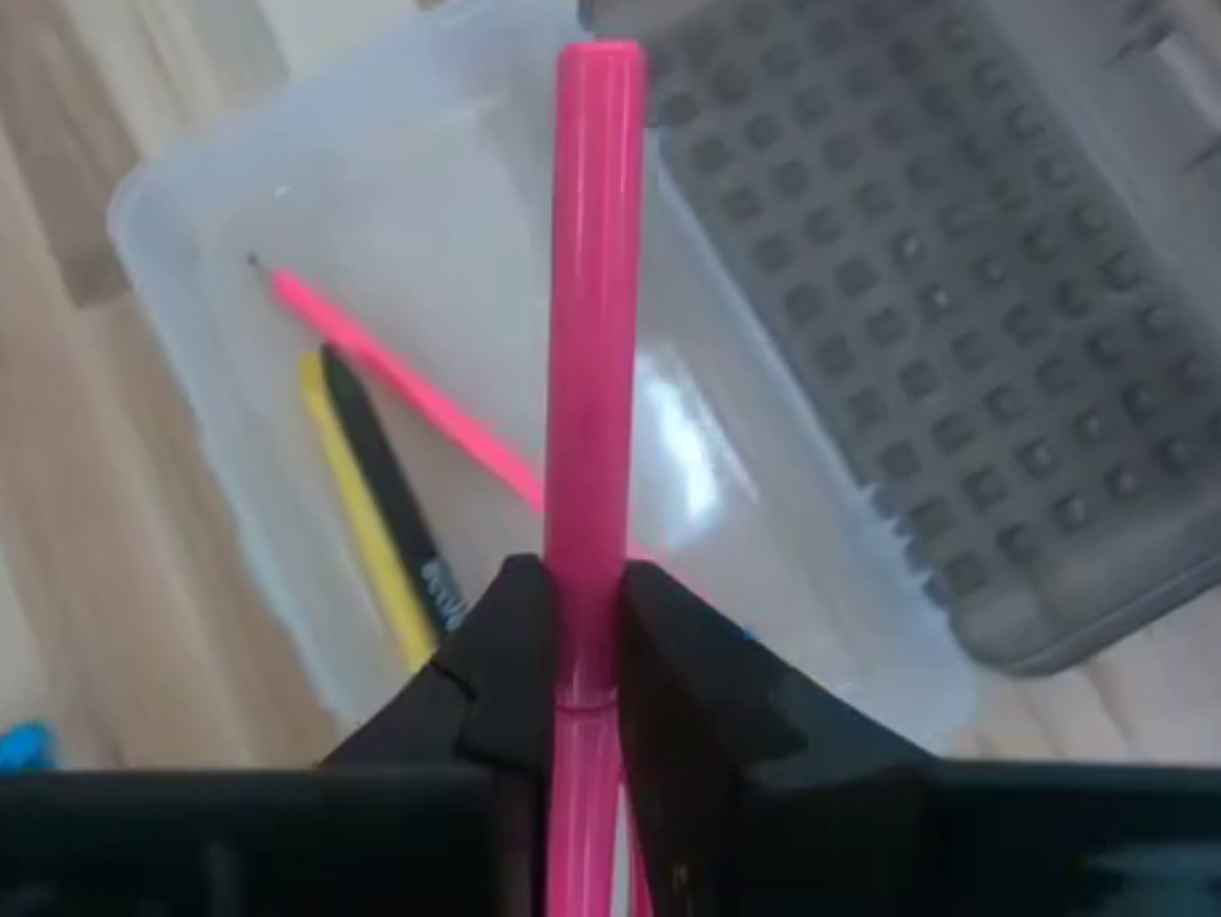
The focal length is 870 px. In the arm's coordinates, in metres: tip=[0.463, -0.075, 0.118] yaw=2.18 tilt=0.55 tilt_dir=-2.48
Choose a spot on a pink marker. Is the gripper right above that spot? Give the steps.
Pink marker: at (593, 307)
Going straight down, the gripper lands at: (541, 599)
Error right in the image ≈ 0.002 m
Error up in the image ≈ 0.029 m
Image right, in the arm's axes = (cos(yaw), sin(yaw)) = (cos(2.18), sin(2.18)) = (-0.572, 0.820)
Image up, in the arm's axes = (-sin(yaw), cos(yaw)) = (-0.820, -0.572)
Move = error right · image right + error up · image up = 0.002 · (-0.572, 0.820) + 0.029 · (-0.820, -0.572) = (-0.025, -0.015) m
Target = tip + move = (0.463, -0.075) + (-0.025, -0.015) = (0.438, -0.090) m
Distance to move = √((-0.025)² + (-0.015)²) = 0.029 m
Lined up (within 0.02 m)? 0.029 ≥ 0.02, so no
